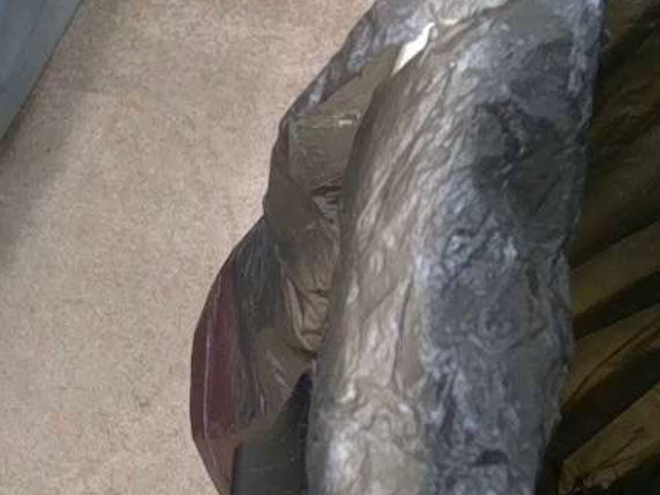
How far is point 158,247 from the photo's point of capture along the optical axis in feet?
2.427

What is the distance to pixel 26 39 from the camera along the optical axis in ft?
2.511

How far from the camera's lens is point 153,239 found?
0.745 metres

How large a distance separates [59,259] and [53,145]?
0.144m

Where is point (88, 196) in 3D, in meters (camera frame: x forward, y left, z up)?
(0.779, 0.254, 0.039)

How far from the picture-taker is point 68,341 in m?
0.667

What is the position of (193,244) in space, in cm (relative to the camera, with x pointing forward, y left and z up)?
(74.4, 13.7, 0.1)

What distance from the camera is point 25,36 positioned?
75.7cm

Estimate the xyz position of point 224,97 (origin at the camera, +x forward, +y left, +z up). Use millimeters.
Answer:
(890, 126, 129)

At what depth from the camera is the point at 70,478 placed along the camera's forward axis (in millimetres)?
584

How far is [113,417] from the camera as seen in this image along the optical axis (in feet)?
2.034

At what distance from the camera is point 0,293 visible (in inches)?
27.38

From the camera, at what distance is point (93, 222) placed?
757mm
